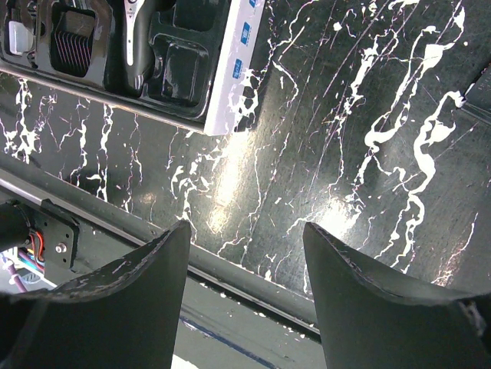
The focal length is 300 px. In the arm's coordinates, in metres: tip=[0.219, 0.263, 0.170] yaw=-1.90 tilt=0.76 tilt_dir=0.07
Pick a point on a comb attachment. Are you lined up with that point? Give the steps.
Comb attachment: at (73, 41)
Spot straight below the gripper: (303, 179)
Offset right in the picture ~ -0.215 m
Offset up in the picture ~ 0.134 m
Picture right, in the arm's axes = (cos(yaw), sin(yaw)) = (cos(-1.90), sin(-1.90)) = (-0.323, -0.946)
Picture up, in the arm's axes = (-sin(yaw), cos(yaw)) = (0.946, -0.323)
Move = offset right * picture right + offset up * picture up = -0.215 * (-0.323, -0.946) + 0.134 * (0.946, -0.323) = (0.196, 0.160) m
Target = tip + move = (0.219, 0.263) + (0.196, 0.160) = (0.415, 0.423) m
Length of the move = sqrt(0.196**2 + 0.160**2) = 0.253 m
Lined up (within 0.02 m)? 0.253 >= 0.02, so no
